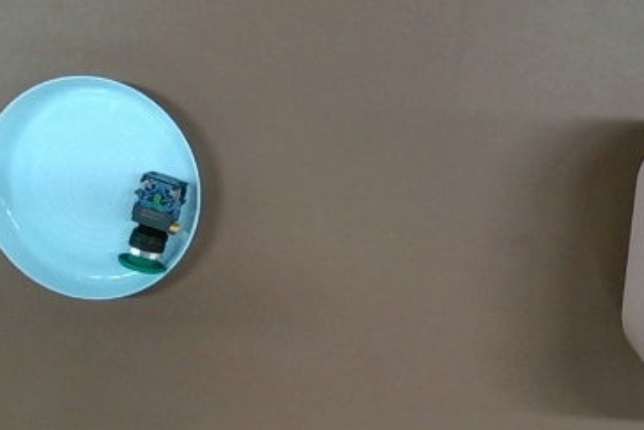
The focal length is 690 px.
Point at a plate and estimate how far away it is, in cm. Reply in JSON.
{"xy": [71, 147], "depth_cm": 57.0}
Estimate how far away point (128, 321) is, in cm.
59.7
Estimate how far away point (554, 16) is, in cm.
53.4
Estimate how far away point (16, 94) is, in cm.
56.6
